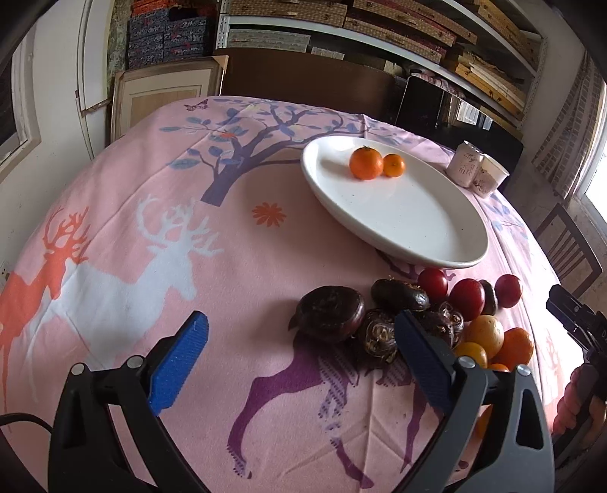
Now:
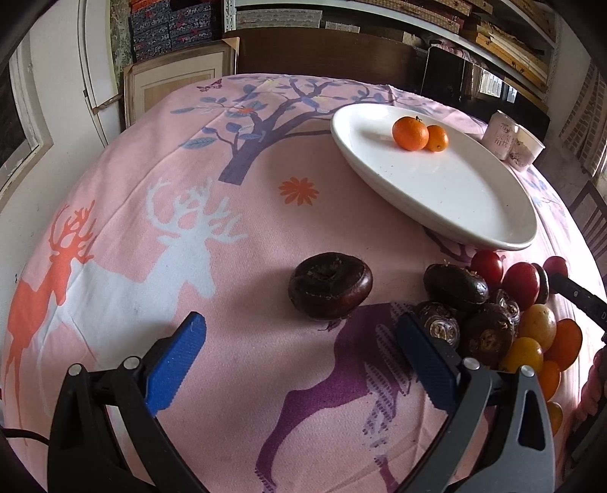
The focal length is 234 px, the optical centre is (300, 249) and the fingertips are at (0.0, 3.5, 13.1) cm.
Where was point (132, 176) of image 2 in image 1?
[124, 189]
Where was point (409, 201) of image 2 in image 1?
[359, 228]
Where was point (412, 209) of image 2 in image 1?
[365, 234]
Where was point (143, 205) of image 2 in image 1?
[134, 217]
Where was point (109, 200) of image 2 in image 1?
[102, 209]
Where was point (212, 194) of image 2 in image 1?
[195, 212]
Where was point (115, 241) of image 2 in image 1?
[108, 246]
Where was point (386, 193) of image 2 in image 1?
[342, 220]
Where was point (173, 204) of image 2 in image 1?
[161, 219]
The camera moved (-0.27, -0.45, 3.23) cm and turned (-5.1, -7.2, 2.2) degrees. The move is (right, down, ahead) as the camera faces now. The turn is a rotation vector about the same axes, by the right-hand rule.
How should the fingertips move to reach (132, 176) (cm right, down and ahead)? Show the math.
Match in image 1: (124, 189)
Lens distortion: too large to triangulate
Depth ~ 18.6 cm
Right of the camera ~ -17.2 cm
Down from the camera ~ -7.5 cm
From the fingertips = (right, down, depth) - fingertips = (-17.2, -7.5, 18.6) - (0.0, 3.5, 13.1) = (-17.2, -11.0, 5.5) cm
Between the fingers? no
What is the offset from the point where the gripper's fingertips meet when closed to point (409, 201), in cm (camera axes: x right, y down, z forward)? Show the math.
Match in image 1: (359, 228)
Lens distortion: too large to triangulate
Depth ~ 13.7 cm
Right of the camera ~ 7.0 cm
Down from the camera ~ -3.1 cm
From the fingertips = (right, down, depth) - fingertips = (7.0, -3.1, 13.7) - (0.0, 3.5, 13.1) = (7.0, -6.6, 0.6) cm
Between the fingers? no
